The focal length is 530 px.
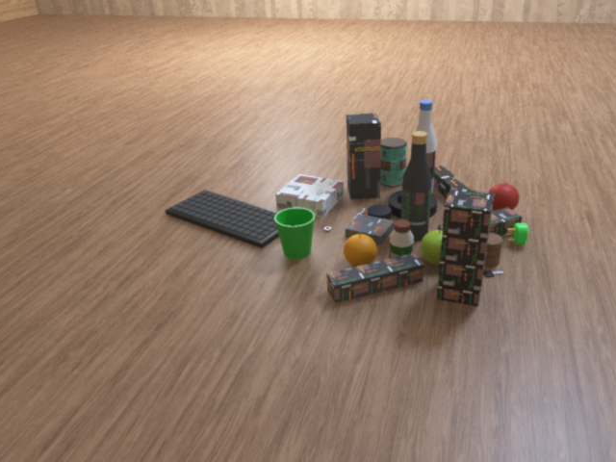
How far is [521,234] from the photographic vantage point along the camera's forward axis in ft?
3.53

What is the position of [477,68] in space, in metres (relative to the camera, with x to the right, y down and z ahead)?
(0.778, -0.744, 2.408)

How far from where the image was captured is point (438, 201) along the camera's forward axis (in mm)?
1289

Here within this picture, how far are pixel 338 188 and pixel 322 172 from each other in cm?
18.4

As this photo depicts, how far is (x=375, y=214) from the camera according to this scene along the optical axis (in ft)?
3.96

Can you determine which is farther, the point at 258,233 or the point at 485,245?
the point at 258,233

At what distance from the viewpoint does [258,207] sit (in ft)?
4.18

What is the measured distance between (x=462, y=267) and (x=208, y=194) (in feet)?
2.28

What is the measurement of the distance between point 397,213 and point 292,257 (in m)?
0.29

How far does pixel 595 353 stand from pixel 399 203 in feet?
1.92

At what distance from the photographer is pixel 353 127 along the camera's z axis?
4.033ft

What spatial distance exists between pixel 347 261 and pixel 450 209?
26.7 centimetres

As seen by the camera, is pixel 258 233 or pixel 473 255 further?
pixel 258 233

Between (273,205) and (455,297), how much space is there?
543mm

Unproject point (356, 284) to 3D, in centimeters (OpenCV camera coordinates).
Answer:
(8.7, 9.6, 95.9)

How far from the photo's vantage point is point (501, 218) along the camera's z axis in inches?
44.33

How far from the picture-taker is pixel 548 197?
4.190 feet

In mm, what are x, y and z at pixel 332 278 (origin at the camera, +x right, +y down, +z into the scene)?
(44, 86, 965)

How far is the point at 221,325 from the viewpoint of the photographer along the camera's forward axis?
0.93m

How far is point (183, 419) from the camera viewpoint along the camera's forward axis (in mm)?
760
